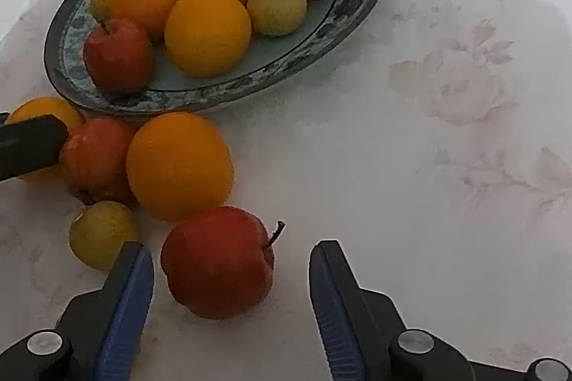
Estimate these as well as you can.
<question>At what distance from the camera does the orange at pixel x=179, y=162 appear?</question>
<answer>Close to 14.0 centimetres.</answer>
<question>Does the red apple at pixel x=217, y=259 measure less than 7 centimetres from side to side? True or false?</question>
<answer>True</answer>
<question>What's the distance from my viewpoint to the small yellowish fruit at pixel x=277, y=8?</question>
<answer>Around 18.3 centimetres.</answer>
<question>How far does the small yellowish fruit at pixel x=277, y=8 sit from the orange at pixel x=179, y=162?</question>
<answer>Somewhere around 8.0 centimetres.</answer>
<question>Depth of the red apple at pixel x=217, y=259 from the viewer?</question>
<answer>12.0 centimetres, roughly.</answer>
